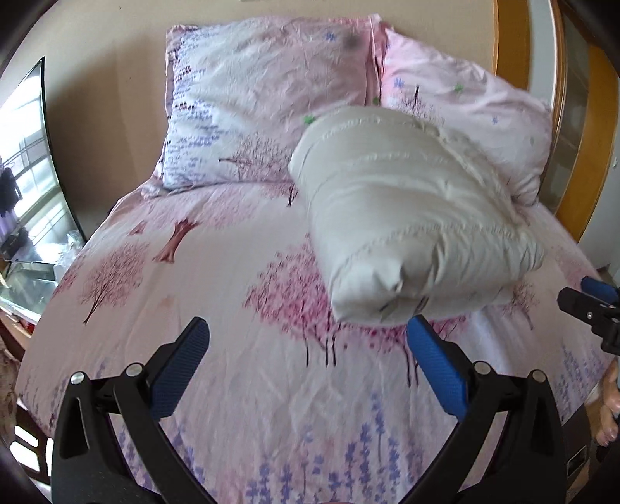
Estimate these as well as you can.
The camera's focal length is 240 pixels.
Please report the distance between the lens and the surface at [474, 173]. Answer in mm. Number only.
189
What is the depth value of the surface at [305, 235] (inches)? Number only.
12.8
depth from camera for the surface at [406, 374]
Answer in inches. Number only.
7.2
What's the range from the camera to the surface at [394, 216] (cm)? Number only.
14.7
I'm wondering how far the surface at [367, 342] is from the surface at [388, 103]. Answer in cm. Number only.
46.2
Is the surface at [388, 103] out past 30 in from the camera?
no
